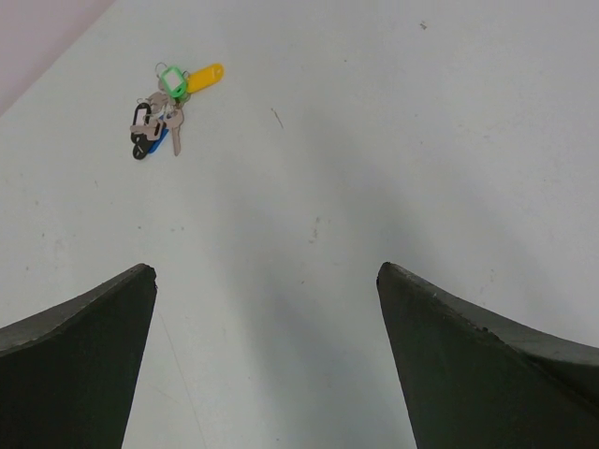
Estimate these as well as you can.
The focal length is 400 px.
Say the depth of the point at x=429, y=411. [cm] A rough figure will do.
11
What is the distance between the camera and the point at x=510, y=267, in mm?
266
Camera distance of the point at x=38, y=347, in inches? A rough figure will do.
3
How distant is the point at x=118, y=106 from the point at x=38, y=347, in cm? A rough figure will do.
46
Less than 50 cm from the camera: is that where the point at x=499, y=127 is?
Yes.
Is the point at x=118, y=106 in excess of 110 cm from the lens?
No.
